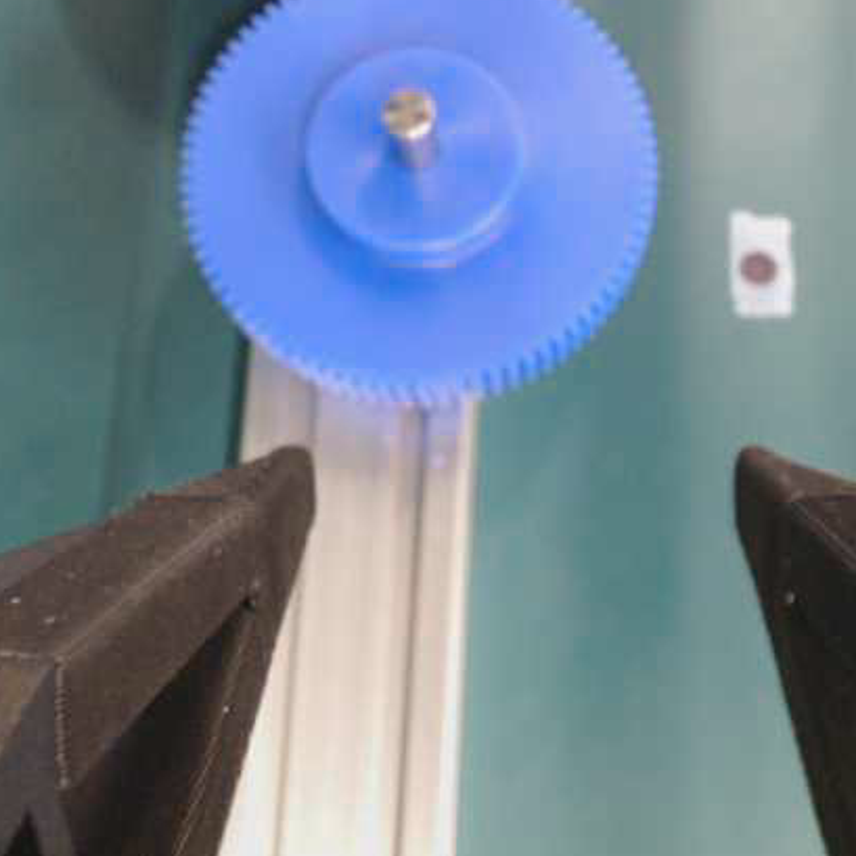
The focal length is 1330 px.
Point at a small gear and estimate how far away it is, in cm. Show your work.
Pixel: (419, 174)
Edge pixels: (183, 185), (656, 185)
Size in the image = 656 - 183 = 473 px
Actual size: about 11.9 cm
Distance = focal length * actual size / size in the image = 1330 * 11.9 / 473 = 33.5 cm
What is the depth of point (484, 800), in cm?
34.2
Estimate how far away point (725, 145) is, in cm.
39.8
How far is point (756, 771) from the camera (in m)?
0.346
